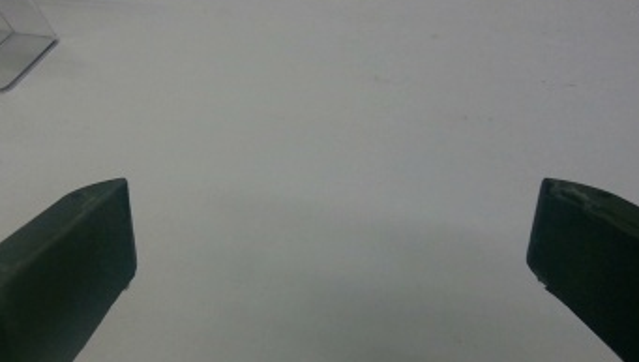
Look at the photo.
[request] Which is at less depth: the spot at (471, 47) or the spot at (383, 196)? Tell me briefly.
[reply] Looks like the spot at (383, 196).
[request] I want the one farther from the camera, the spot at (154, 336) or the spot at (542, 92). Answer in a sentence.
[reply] My answer is the spot at (542, 92).
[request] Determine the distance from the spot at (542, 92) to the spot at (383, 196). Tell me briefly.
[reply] Best guess: 10.4 centimetres.
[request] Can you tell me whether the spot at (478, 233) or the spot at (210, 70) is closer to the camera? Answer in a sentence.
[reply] The spot at (478, 233) is nearer.
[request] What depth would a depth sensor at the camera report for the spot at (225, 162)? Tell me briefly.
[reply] Roughly 19.9 centimetres.
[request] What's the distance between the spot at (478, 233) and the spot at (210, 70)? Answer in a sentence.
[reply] I get 17.3 centimetres.
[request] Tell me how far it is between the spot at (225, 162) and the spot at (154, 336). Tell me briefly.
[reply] ~8.5 centimetres
